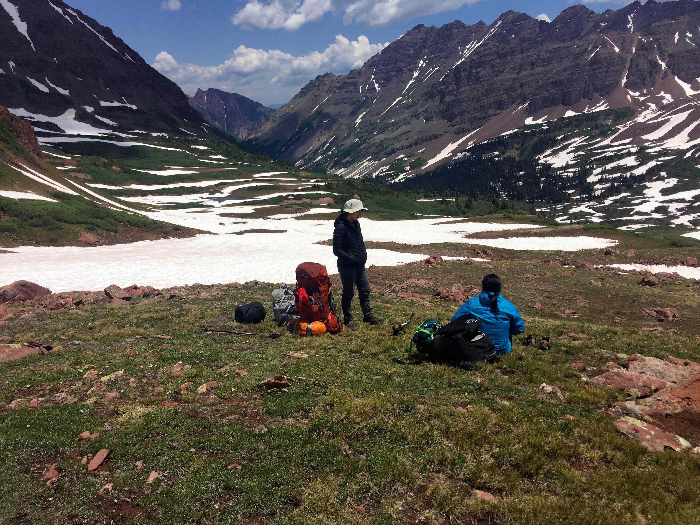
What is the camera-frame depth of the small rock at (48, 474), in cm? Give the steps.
Edges: (56, 464), (41, 482)
Actual span parallel to the image plane ≈ 36.1 cm
Span in the image = sqrt((56 - 41)^2 + (482 - 464)^2) = 23 px
Focal length ≈ 380 px
Depth = focal length * actual span / span in the image = 380 * 36.1 / 23 = 596.4 cm
